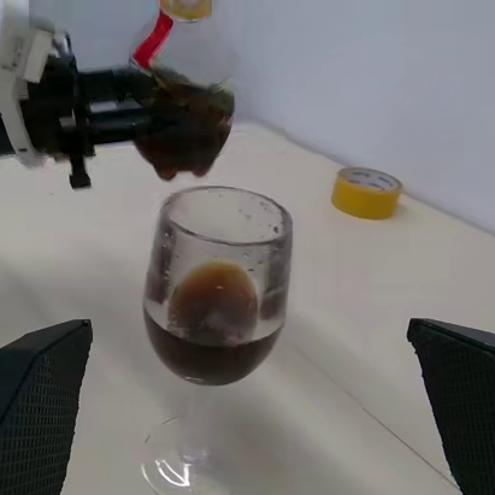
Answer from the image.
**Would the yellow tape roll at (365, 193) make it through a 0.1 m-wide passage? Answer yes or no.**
yes

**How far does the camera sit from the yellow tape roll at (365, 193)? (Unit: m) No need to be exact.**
0.59

